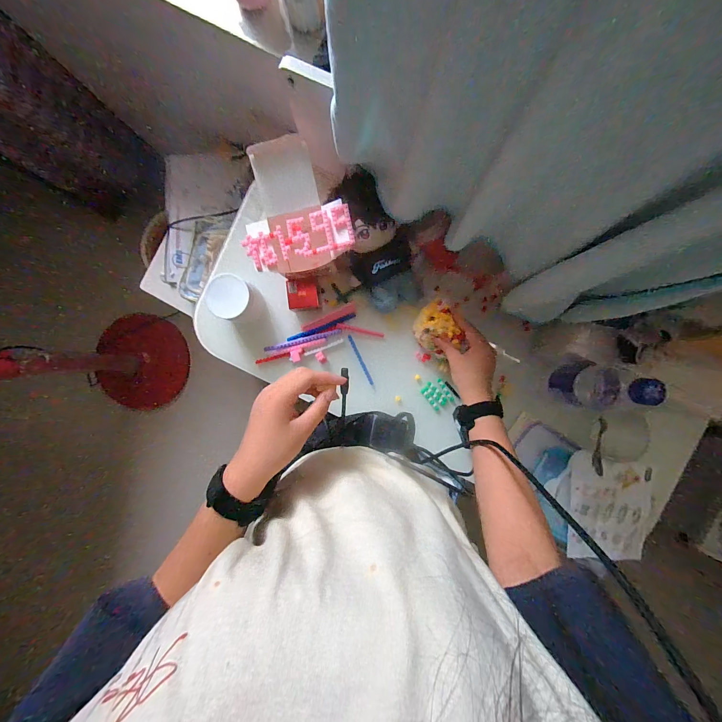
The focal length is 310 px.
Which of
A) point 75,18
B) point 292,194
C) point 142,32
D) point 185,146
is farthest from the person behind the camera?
point 185,146

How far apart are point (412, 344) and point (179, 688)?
0.506 metres

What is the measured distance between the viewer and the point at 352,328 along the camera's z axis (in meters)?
0.583

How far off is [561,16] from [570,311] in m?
0.318

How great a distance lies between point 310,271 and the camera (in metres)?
0.543

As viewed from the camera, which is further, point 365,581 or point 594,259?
point 594,259

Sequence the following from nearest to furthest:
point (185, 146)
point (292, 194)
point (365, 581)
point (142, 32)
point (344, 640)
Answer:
point (344, 640) < point (365, 581) < point (292, 194) < point (142, 32) < point (185, 146)

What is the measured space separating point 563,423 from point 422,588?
1.424 feet

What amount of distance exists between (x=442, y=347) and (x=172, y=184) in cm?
76.7

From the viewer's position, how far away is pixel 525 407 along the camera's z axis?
563mm

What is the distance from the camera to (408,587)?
209mm

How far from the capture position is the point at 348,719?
15.1 cm

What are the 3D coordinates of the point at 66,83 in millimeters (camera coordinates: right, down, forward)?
(-524, -494, 552)

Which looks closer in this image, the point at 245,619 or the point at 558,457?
the point at 245,619

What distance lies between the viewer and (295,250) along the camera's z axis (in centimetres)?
49.1

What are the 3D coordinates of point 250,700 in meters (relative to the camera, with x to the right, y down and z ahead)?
(-0.055, 0.168, 0.153)

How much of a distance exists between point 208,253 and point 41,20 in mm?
427

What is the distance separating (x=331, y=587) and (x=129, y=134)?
928 millimetres

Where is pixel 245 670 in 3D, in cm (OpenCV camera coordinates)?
(-6.1, 16.2, 16.3)

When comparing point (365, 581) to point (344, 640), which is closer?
point (344, 640)

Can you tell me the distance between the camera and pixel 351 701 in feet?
0.513

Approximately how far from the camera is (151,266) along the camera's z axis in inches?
30.45

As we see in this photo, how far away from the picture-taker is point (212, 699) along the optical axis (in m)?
0.152
